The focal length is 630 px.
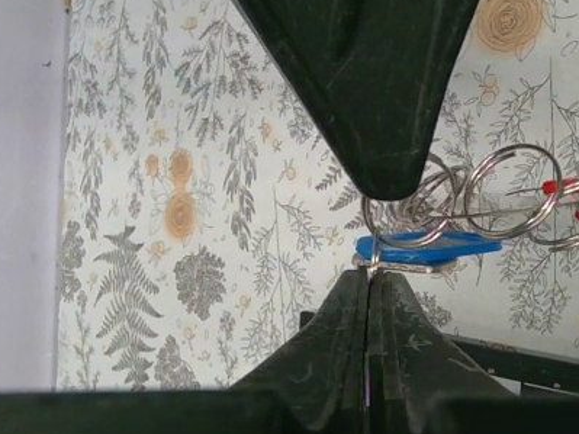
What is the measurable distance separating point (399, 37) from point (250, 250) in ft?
1.241

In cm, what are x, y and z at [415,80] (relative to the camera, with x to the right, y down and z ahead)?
(2.6, -2.8, 12.4)

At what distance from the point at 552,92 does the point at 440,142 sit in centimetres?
7.6

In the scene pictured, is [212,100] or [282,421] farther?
[212,100]

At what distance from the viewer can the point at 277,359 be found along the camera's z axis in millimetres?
92

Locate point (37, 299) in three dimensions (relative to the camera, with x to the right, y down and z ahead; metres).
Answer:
(-0.255, 0.085, 0.690)

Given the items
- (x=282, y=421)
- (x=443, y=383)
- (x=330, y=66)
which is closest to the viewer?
(x=282, y=421)

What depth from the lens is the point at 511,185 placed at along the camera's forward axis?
0.348m

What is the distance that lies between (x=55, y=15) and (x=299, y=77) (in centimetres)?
63.9

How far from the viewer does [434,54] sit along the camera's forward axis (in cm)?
12.2

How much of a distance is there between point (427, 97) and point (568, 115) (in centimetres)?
23.9

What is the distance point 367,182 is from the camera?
5.21 inches

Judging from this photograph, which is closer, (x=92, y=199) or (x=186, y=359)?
(x=186, y=359)

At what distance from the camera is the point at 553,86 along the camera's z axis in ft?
1.089

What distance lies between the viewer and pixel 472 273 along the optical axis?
1.199 feet

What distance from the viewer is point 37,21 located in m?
0.674

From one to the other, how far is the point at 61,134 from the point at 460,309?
470mm

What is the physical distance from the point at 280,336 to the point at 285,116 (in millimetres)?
162

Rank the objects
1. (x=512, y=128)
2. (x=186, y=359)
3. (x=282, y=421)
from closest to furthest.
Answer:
1. (x=282, y=421)
2. (x=512, y=128)
3. (x=186, y=359)

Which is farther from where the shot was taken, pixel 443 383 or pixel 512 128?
pixel 512 128

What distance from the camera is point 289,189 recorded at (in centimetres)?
46.3

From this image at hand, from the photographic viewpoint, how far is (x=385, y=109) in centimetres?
12.6

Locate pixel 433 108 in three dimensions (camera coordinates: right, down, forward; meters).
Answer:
(0.030, -0.022, 0.125)
